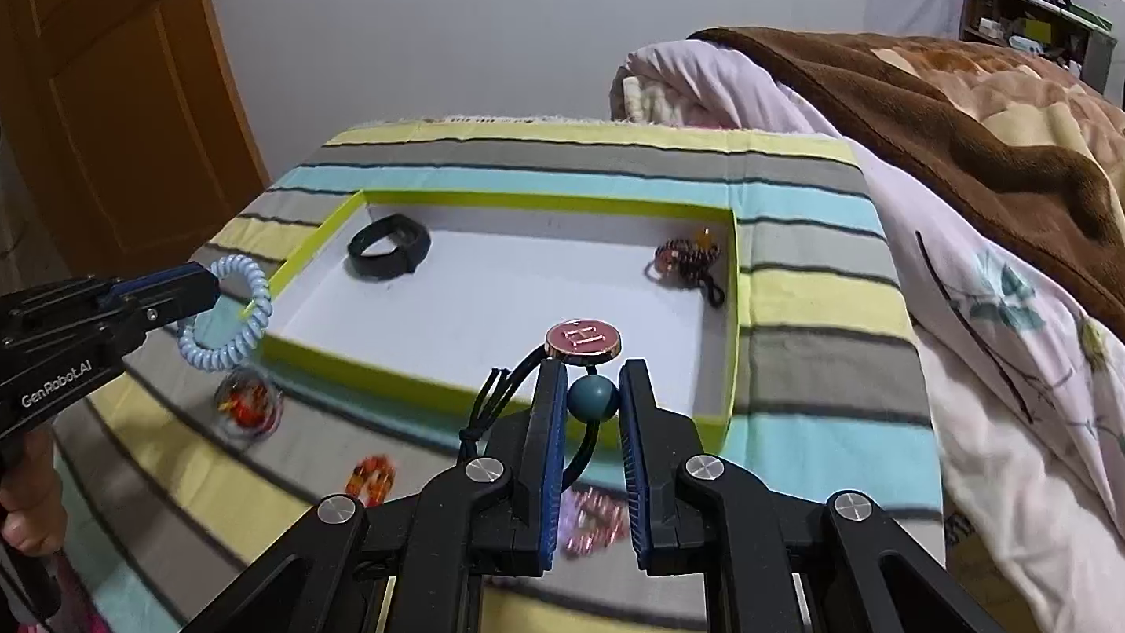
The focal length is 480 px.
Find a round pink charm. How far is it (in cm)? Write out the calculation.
Position in the image: (580, 342)
Opposite edges: (546, 342), (620, 342)
Size in pixels = 620 − 546 = 74 px
Actual size ≈ 2.0 cm
Distance from the camera = focal length × actual size ÷ size in pixels = 480 × 2.0 ÷ 74 = 13.0 cm
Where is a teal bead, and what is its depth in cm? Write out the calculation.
Position in the image: (593, 398)
Opposite edges: (593, 374), (593, 422)
Size in pixels = 422 − 374 = 48 px
Actual size ≈ 1.2 cm
Distance from the camera = focal length × actual size ÷ size in pixels = 480 × 1.2 ÷ 48 = 12.0 cm
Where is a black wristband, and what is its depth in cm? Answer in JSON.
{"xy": [410, 239], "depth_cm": 32.7}
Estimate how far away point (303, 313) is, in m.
0.287
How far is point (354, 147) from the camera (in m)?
0.504
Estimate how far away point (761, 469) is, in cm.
18.5
